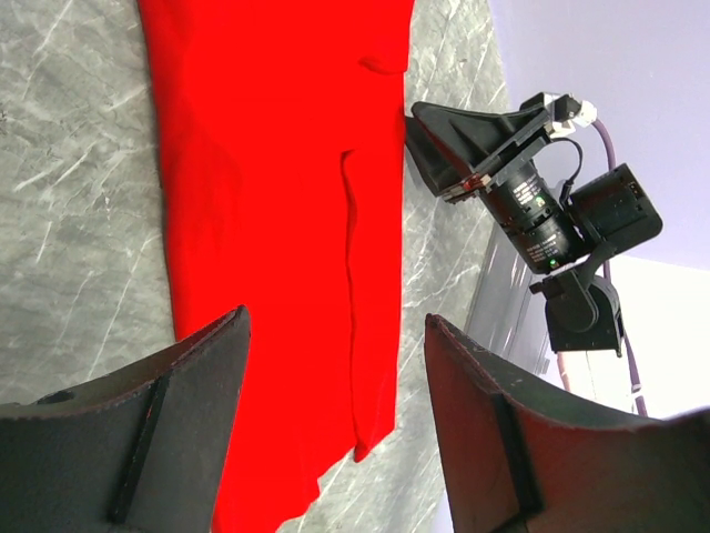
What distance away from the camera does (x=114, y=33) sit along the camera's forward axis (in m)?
0.206

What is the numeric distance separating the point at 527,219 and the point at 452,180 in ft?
0.264

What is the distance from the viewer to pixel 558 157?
0.737 metres

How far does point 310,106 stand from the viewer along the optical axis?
1.007 ft

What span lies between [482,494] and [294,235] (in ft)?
0.881

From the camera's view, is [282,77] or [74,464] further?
[282,77]

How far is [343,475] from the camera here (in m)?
0.503

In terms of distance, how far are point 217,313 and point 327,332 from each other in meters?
0.137

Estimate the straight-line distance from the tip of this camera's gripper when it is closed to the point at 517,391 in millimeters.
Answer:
77

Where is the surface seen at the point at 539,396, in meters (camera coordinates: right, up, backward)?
(0.034, -0.023, -0.079)

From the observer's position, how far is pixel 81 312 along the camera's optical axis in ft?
0.735

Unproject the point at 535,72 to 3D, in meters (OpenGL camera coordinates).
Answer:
(0.250, 0.270, -0.593)

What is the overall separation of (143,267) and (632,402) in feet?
1.392

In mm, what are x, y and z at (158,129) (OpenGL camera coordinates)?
(-106, 76, -234)

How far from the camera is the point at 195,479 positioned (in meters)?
0.101

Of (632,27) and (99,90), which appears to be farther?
(632,27)

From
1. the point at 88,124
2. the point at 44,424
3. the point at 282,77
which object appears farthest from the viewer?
the point at 282,77

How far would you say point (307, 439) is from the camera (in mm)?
415

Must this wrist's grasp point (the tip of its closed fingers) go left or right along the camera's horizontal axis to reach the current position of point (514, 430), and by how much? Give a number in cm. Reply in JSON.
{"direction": "right", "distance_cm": 3.1}

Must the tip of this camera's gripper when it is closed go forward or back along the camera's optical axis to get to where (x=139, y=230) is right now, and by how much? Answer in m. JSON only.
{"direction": "forward", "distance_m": 0.090}

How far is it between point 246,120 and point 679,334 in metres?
0.926

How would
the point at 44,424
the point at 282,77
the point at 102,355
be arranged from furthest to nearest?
the point at 282,77 > the point at 102,355 > the point at 44,424

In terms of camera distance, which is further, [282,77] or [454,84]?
[454,84]

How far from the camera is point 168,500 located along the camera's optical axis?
0.284 ft

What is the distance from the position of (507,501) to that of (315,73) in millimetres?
296

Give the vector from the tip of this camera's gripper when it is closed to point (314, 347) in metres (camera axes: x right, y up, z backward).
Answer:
(-0.029, -0.052, -0.242)

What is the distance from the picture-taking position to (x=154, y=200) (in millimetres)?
242
